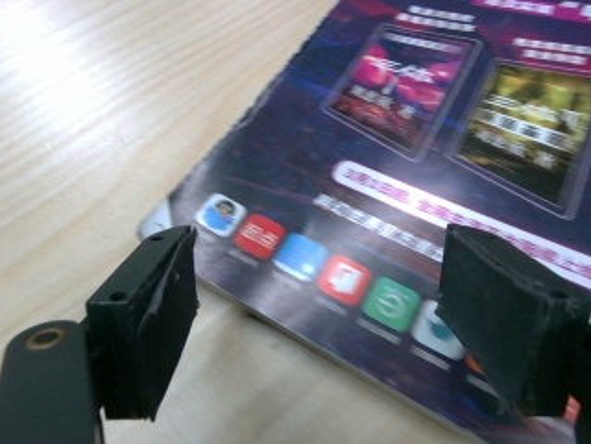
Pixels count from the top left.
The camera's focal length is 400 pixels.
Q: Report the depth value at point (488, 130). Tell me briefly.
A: The estimated depth of point (488, 130) from the camera is 140 mm.
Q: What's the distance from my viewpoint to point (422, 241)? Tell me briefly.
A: The distance from the camera to point (422, 241) is 112 mm.
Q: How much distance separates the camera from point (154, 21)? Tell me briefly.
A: The z-distance from the camera to point (154, 21) is 201 mm.
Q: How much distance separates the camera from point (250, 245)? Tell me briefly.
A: Point (250, 245) sits 119 mm from the camera.
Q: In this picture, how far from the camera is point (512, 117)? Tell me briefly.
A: Looking through the camera, point (512, 117) is about 148 mm away.
